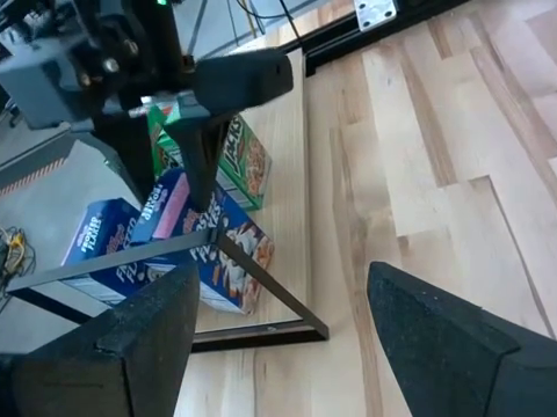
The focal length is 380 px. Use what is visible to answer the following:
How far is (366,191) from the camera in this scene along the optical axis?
40.4cm

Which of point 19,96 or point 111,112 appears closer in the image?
point 19,96

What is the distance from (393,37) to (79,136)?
45.0 centimetres

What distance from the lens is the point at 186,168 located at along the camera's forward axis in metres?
0.240

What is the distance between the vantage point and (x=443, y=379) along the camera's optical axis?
73 millimetres

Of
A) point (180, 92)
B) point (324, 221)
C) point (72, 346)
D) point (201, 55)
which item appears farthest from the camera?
point (201, 55)

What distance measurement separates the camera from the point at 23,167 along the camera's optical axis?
3.412 metres

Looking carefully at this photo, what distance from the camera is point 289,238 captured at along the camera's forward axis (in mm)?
357

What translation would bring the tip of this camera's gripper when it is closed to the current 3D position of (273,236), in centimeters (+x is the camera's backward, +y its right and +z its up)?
(-25.6, -0.8, -0.8)

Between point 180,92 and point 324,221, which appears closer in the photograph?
point 180,92

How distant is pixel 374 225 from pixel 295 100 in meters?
0.196

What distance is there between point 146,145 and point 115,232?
0.075m

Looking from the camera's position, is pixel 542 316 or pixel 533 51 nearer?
pixel 542 316

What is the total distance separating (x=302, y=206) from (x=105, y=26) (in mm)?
239

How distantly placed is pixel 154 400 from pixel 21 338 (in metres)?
2.468

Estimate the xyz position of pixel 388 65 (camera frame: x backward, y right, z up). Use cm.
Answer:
(-50.3, 14.2, 18.7)

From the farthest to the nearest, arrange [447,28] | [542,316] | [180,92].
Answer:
[447,28] → [542,316] → [180,92]

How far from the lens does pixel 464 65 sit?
0.441m

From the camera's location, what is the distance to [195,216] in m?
0.260

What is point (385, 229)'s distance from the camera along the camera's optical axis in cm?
36.7

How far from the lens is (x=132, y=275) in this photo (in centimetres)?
30.1

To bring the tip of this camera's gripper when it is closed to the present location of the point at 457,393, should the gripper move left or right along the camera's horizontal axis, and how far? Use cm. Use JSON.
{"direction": "right", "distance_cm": 3.0}

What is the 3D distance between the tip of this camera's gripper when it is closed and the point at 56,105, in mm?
145

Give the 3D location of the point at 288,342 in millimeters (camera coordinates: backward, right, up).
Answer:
(-346, 9, -123)

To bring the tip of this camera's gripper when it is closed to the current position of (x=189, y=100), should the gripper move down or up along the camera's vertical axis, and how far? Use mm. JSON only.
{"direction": "up", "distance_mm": 82}

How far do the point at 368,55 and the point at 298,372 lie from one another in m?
0.428

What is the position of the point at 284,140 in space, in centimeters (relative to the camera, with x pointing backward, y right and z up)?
(-44.1, 0.7, 7.9)
